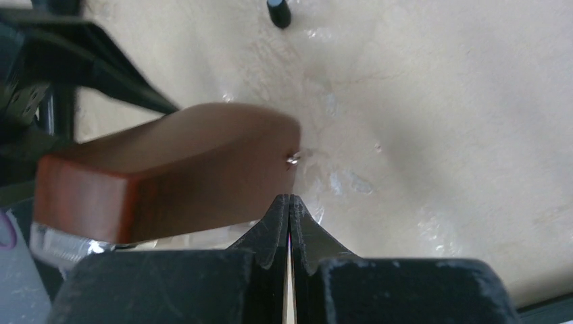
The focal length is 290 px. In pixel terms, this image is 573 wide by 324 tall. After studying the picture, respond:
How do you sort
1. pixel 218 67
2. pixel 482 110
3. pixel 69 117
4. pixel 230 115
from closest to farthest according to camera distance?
1. pixel 230 115
2. pixel 482 110
3. pixel 218 67
4. pixel 69 117

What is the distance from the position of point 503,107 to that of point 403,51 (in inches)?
3.52

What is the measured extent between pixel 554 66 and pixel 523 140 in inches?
2.24

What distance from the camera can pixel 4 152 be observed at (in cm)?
17.0

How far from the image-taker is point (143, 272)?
1.28 inches

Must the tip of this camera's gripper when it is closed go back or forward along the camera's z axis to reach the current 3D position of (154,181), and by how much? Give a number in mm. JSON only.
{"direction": "back", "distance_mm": 25}

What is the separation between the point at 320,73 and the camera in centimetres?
27.1

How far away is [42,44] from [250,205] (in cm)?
13.3

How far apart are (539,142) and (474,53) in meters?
0.084

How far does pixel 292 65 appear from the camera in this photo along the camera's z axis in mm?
279

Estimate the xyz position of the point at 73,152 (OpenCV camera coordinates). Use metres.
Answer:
(-0.096, -0.006, 0.128)

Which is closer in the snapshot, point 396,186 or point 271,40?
point 396,186

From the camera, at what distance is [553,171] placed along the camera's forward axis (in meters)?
0.216

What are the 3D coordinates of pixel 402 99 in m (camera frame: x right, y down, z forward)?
(0.094, -0.056, 0.249)

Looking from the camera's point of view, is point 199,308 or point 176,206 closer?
point 199,308

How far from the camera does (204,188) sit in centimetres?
15.2

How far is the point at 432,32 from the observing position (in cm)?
23.9

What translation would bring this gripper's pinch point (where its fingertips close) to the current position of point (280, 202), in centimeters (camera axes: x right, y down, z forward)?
(-0.3, -1.0, -1.9)

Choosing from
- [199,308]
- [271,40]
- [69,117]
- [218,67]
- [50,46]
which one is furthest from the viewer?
[69,117]

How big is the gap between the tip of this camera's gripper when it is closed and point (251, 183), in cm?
5.3

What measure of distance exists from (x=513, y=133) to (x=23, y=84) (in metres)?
0.305

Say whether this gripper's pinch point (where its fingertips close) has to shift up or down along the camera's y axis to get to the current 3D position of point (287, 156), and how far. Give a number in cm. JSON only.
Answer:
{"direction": "up", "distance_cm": 3.4}

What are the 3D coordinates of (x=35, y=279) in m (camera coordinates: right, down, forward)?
(-0.360, 0.159, 0.407)

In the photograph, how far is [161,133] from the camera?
16.4 cm

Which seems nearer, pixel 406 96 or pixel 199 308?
pixel 199 308

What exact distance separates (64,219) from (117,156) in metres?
0.032

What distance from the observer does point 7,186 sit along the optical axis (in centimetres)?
15.5
